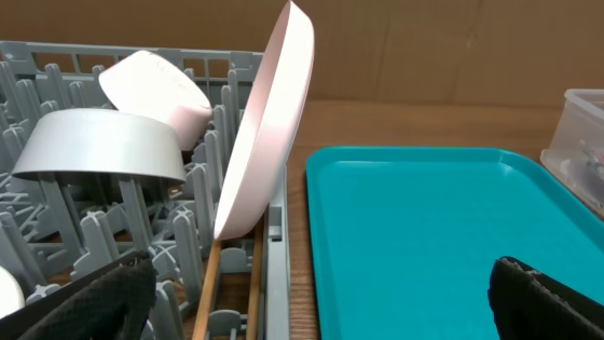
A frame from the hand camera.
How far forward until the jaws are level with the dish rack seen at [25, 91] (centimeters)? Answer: ~30.1 centimeters
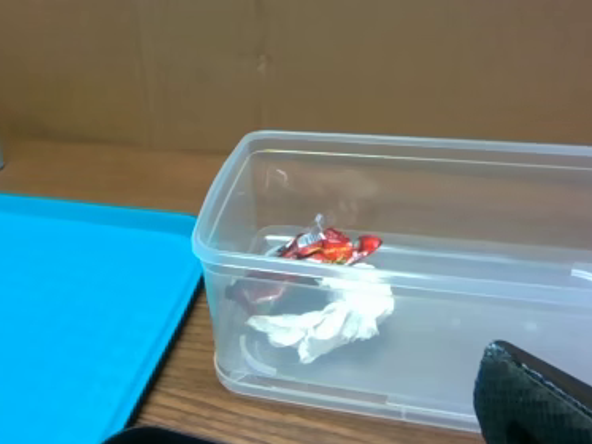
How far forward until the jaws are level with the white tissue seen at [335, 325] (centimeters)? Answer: ~14.9 centimeters
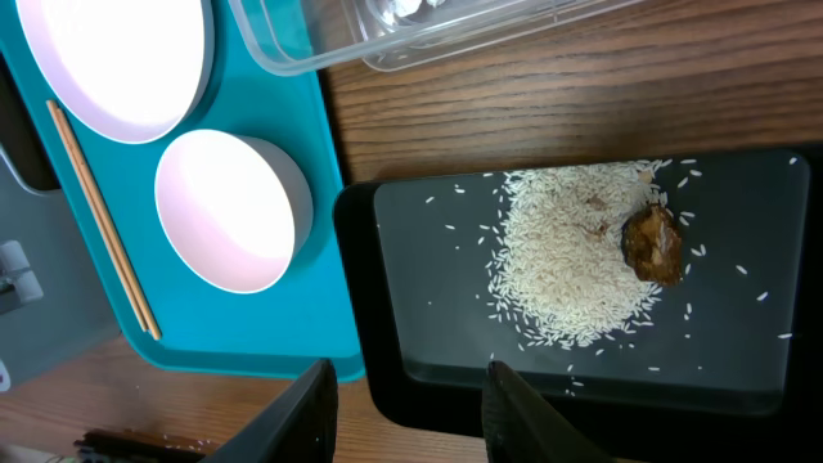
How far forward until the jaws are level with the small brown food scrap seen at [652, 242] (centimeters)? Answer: ~13.3 centimeters
